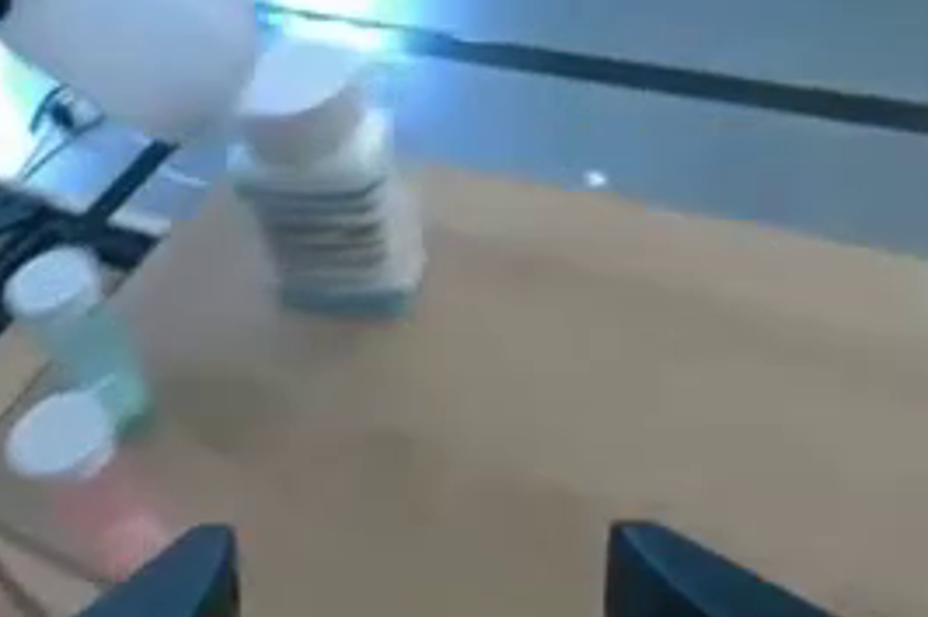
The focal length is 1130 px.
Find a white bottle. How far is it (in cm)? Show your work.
Position in the image: (322, 186)
Opposite edges: (276, 43), (362, 312)
Size in pixels = sqrt((362 - 276)^2 + (312 - 43)^2) = 282 px
Real size ≈ 8.9 cm
Distance from the camera = focal length * real size / size in pixels = 1130 * 8.9 / 282 = 35.7 cm
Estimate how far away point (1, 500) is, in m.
0.367
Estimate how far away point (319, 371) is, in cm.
37.0
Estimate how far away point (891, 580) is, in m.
0.275
